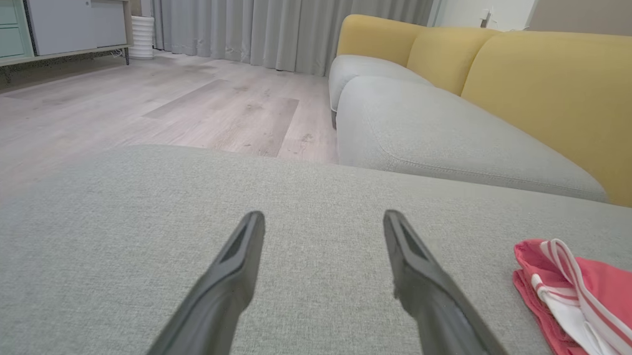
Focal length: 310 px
Q: If you measured straight from the spot at (340, 88) to the spot at (423, 92) with a ruler, what would you get?
A: 2.0 feet
Q: If you measured straight from the spot at (195, 174) to the spot at (63, 17) with a ruler, what would you get?
A: 7.3 feet
Q: If you measured straight from the spot at (137, 70) to the spot at (256, 78) with a ruler, what would you get?
A: 3.1 feet
Q: How much distance separates the camera from the spot at (120, 15)?
A: 7.7 feet
Q: How far does the spot at (423, 92) lie from the point of view of this shot?
A: 4.0 feet
